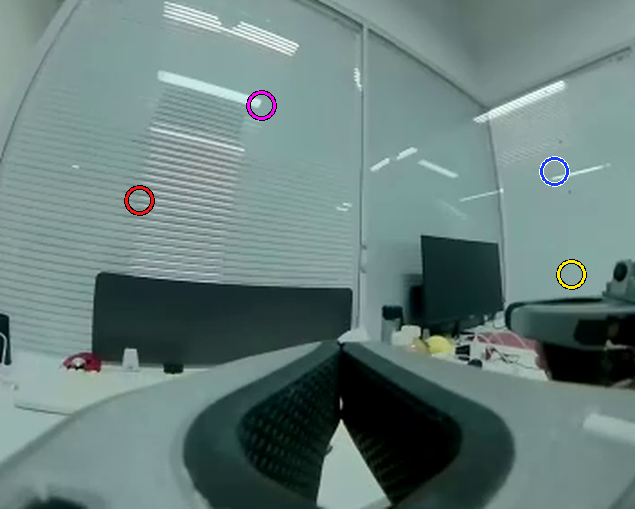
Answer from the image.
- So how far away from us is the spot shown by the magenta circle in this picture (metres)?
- 0.904m
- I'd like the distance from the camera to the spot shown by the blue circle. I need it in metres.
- 1.345m
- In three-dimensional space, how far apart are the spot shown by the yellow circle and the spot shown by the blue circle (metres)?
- 0.676m
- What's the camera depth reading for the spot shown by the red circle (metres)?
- 0.714m
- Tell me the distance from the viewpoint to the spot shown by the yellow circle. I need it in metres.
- 1.284m
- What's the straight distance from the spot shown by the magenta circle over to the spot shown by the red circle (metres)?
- 0.543m
